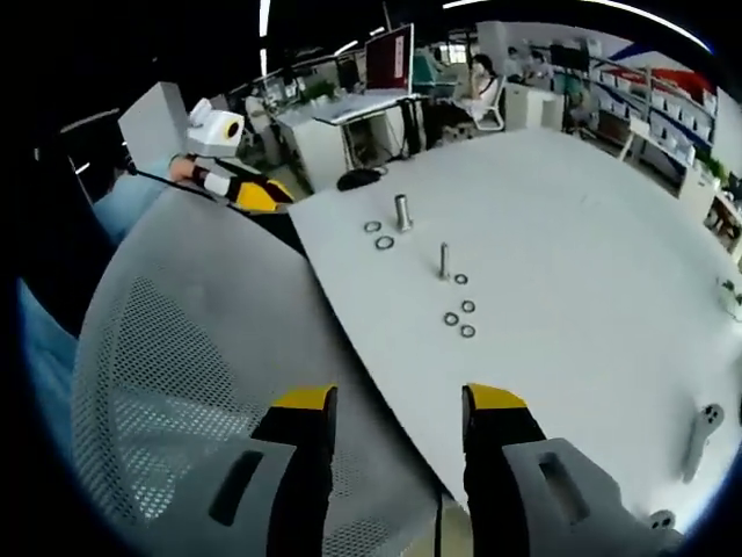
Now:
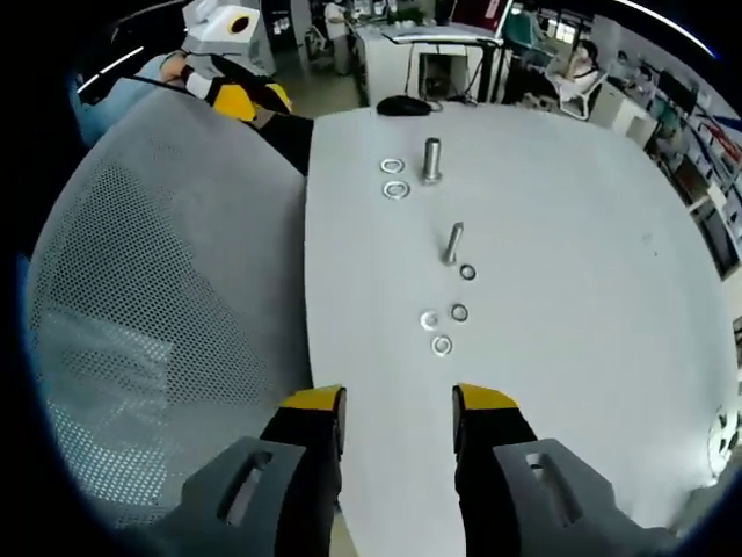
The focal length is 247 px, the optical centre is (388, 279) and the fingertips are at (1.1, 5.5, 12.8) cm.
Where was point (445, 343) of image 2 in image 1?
[469, 330]
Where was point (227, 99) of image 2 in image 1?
[248, 195]
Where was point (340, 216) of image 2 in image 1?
[350, 275]
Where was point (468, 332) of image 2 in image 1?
[483, 318]
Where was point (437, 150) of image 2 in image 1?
[404, 203]
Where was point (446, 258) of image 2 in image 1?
[442, 273]
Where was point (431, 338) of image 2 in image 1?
[457, 330]
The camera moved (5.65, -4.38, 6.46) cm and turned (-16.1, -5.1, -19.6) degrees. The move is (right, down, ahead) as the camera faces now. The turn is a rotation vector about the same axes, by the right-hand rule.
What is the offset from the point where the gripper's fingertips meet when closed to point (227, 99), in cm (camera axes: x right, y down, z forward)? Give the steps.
Match in image 1: (248, 195)
Lens distortion: too large to triangulate
Estimated depth ≈ 13.5 cm
Right of the camera ≈ -14.0 cm
Down from the camera ≈ -15.8 cm
From the fingertips = (right, down, depth) − fingertips = (-14.0, -15.8, 13.5) − (1.1, 5.5, 12.8) = (-15.1, -21.3, 0.7) cm
Between the fingers? no
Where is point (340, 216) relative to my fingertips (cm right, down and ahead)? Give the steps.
Match in image 1: (350, 275)
Lens distortion: small
Without the rotation = (350, 275) rotated by (16.1, 5.1, 19.6) degrees = (386, 196)
Shift in x = 386 − 340 = 46 px
Pixels from centre = 386 − 388 = -2 px
Depth = (focal length × move right − pixels from centre × move ahead) / shift = (247 × 5.65 − (-2) × 6.46) / 46 = (1395.55 − (-12.92)) / 46 = 1408.47 / 46 = 30.6 cm
Right of the camera ≈ -6.2 cm
Down from the camera ≈ -8.2 cm
From the fingertips = (right, down, depth) − fingertips = (-6.2, -8.2, 30.6) − (1.1, 5.5, 12.8) = (-7.3, -13.7, 17.8) cm
Between the fingers? no
